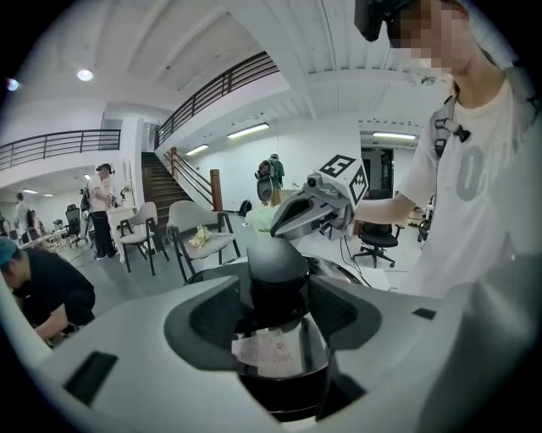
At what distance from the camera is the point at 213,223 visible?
1.179m

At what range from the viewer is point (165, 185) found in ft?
9.315

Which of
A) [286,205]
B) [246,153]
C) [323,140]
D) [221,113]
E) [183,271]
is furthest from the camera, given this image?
[246,153]

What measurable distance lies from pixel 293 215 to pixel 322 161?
2.909 m

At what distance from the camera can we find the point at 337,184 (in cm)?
18.5

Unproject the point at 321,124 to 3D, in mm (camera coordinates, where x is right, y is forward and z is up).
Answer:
(1079, 2480, 2089)

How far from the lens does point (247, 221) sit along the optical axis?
14.17 inches

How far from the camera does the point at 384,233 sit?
1.573 m

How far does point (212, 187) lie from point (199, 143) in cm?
246.2

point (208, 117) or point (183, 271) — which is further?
point (208, 117)

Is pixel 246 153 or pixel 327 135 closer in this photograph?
pixel 327 135

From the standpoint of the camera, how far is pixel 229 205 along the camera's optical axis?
13.364 feet

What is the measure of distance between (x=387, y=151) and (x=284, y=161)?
12.617ft

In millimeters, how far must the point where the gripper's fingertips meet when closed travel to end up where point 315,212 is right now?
105

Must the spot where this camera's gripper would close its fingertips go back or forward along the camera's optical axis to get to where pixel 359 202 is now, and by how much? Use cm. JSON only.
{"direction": "forward", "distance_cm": 8.8}

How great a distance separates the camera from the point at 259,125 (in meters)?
2.496

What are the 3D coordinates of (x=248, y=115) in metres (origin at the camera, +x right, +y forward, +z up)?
(-0.581, 2.428, 2.265)

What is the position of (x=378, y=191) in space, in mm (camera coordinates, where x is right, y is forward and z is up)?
(1704, 1749, 394)

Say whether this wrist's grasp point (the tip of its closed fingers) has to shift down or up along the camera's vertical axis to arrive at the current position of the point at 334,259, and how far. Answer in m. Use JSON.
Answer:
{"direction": "down", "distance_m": 0.610}

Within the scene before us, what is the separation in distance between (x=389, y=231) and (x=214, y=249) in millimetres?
2354

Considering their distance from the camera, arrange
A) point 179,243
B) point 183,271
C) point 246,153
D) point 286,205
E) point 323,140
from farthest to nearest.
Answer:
point 246,153 → point 323,140 → point 183,271 → point 179,243 → point 286,205

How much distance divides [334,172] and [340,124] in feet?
10.528

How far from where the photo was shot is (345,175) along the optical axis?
0.174m

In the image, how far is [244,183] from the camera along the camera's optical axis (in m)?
3.631

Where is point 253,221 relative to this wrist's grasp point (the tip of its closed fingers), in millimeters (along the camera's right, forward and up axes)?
(-65, 240, 38)

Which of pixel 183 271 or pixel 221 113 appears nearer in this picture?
pixel 183 271

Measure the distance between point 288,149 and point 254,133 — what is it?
44.39 inches
